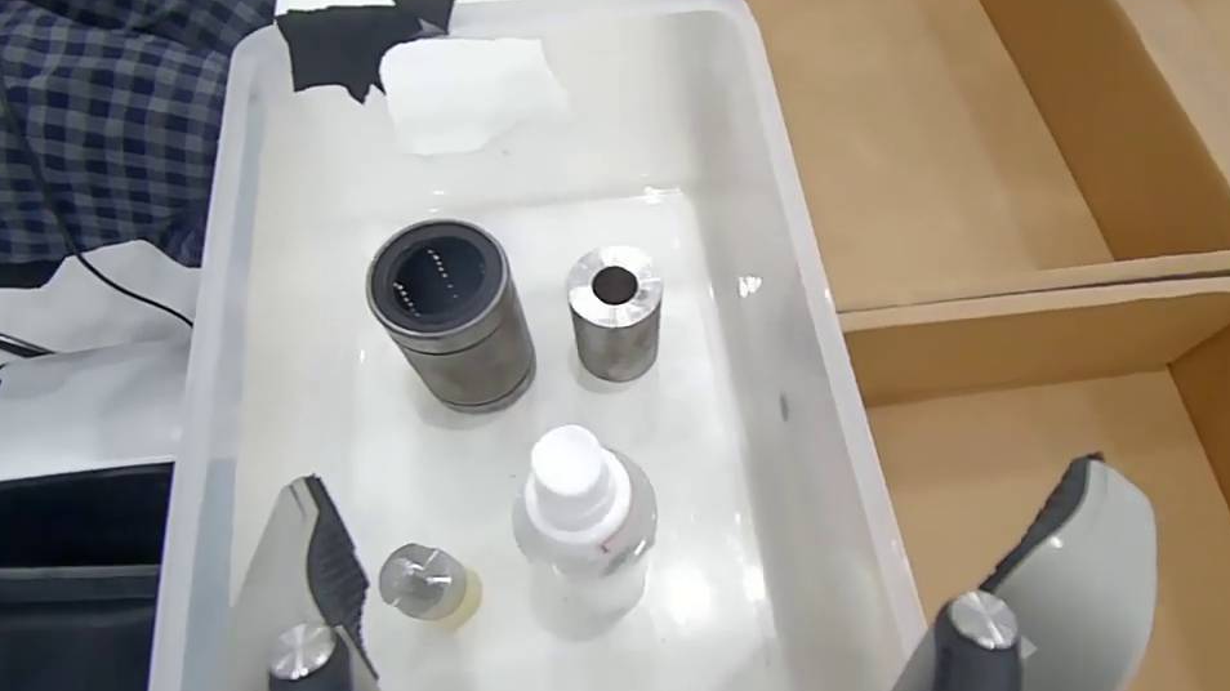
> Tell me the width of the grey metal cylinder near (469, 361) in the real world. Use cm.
About 4.7 cm.
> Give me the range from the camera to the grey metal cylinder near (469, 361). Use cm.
The camera is 24.2 cm from the grey metal cylinder near (469, 361).
